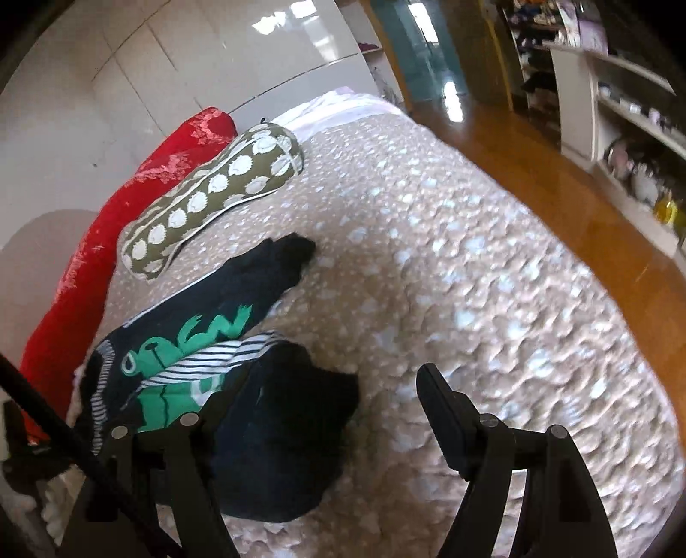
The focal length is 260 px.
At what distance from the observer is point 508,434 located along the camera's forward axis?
6.0 centimetres

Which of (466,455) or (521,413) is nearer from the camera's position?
(466,455)

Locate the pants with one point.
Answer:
(294, 428)

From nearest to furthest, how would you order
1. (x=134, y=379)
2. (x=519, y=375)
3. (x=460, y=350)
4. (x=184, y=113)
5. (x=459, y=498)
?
(x=459, y=498)
(x=519, y=375)
(x=460, y=350)
(x=134, y=379)
(x=184, y=113)

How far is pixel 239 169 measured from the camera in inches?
14.31

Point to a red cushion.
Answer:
[107,240]

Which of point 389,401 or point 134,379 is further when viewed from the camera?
point 134,379

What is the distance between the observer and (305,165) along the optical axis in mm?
440

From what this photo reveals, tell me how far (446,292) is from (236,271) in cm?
19.9

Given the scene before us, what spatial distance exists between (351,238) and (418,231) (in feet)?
0.188

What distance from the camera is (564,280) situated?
0.435 feet

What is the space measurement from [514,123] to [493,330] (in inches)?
83.47

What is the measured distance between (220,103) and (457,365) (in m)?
2.260

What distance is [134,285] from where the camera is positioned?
52.0 cm

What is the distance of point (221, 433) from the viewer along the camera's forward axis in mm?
68

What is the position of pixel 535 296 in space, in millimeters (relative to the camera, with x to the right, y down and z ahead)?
(128, 1, 136)

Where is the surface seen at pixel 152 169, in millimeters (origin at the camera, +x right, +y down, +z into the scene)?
(-668, -454, 698)

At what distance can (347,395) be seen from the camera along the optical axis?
148 mm

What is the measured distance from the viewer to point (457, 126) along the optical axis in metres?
1.514
